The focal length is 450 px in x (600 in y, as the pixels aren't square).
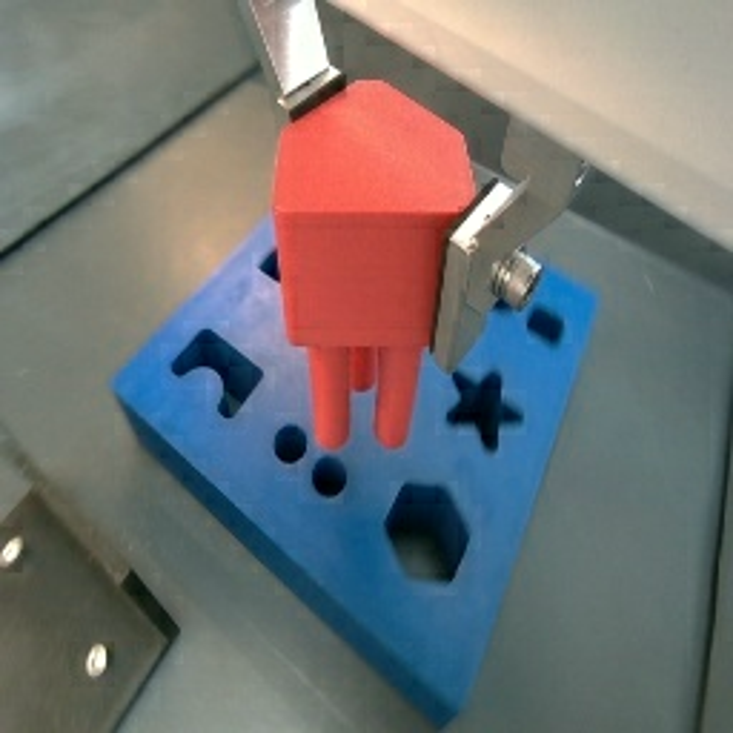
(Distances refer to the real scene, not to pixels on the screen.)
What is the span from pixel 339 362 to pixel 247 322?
15.6 centimetres

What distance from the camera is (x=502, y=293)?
0.112 metres

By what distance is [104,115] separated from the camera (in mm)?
429

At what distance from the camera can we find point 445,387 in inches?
10.66

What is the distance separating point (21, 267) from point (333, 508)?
0.327 metres

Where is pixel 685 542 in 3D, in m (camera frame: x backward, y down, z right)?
(-0.285, 0.085, 0.211)

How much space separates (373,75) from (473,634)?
438 millimetres

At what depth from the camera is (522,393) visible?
0.272m

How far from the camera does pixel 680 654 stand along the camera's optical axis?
0.253 metres

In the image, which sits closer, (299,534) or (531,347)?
(299,534)

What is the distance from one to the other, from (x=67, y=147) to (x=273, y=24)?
386mm

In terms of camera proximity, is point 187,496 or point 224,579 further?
point 187,496

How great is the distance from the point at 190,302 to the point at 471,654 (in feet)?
0.745

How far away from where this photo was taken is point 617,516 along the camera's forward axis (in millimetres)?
291

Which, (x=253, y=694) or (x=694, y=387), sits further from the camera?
(x=694, y=387)

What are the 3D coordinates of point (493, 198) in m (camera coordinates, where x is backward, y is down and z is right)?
(-0.107, -0.030, 0.033)

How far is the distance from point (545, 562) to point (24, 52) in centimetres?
51.3

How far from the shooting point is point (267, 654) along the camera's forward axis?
24.4cm

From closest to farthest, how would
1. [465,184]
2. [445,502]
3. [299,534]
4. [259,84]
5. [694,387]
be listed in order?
[465,184], [299,534], [445,502], [694,387], [259,84]

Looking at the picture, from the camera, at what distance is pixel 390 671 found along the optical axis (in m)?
0.221

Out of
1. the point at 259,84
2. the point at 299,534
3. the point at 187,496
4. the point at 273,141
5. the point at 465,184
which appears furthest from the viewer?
the point at 259,84

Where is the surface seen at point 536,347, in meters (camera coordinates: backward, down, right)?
(-0.290, -0.009, 0.116)

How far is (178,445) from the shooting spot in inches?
9.62
